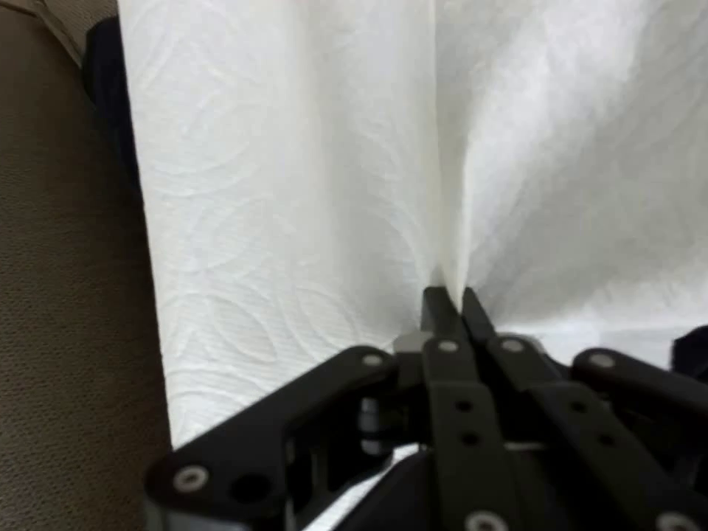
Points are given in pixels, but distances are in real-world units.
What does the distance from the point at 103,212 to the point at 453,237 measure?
0.303m

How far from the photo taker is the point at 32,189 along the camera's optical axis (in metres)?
0.357

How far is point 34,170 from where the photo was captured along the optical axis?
366 mm

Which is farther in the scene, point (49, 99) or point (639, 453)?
point (49, 99)

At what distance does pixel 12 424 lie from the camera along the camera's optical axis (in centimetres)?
28.2

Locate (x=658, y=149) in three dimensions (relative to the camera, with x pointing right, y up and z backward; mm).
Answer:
(96, 37, -173)

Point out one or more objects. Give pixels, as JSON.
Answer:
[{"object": "white napkin", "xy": [285, 184]}]

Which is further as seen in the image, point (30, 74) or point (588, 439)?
point (30, 74)

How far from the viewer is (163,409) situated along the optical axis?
0.334 meters

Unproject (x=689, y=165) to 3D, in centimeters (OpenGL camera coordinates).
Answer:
(10.7, 3.2, -17.3)

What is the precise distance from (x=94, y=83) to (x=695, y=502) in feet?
1.391

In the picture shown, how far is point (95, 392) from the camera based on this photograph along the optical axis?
31.4 cm

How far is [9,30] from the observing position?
1.456ft

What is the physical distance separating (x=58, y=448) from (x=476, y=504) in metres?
0.286

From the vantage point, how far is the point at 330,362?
0.119m

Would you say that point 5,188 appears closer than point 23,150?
Yes

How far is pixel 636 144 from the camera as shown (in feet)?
0.566

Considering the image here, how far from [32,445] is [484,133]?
0.275m
